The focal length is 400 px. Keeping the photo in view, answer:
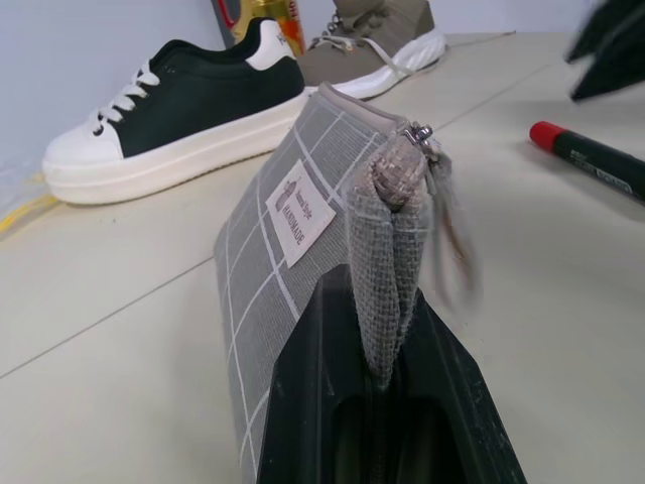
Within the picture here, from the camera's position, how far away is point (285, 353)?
63mm

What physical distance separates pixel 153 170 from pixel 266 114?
11.0 cm

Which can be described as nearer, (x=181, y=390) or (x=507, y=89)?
(x=181, y=390)

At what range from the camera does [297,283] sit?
5.05 inches

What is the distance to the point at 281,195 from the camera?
15.9 cm

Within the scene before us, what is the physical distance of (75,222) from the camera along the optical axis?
13.27 inches

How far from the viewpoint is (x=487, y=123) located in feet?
1.105

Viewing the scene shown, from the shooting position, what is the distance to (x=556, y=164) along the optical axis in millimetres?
262

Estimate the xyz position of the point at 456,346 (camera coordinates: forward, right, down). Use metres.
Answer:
(0.063, 0.021, 0.016)

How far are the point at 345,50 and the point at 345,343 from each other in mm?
447

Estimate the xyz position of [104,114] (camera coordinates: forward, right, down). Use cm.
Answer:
(34.2, -18.9, -11.5)

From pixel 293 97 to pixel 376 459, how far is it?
1.155ft

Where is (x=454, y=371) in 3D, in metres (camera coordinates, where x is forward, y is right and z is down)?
(0.059, 0.020, 0.019)

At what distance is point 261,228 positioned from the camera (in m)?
0.163

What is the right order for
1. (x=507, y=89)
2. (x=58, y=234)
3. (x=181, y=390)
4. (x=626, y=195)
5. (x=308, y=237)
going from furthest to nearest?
(x=507, y=89)
(x=58, y=234)
(x=626, y=195)
(x=181, y=390)
(x=308, y=237)

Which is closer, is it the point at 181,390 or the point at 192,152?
the point at 181,390

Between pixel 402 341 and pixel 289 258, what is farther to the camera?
pixel 289 258

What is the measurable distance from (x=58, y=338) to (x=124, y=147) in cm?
18.0

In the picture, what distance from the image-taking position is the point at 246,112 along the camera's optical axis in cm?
35.2

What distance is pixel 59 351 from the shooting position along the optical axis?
0.659 ft

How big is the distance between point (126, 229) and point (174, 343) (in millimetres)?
152

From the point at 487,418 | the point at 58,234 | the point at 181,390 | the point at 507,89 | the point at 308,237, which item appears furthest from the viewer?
the point at 507,89
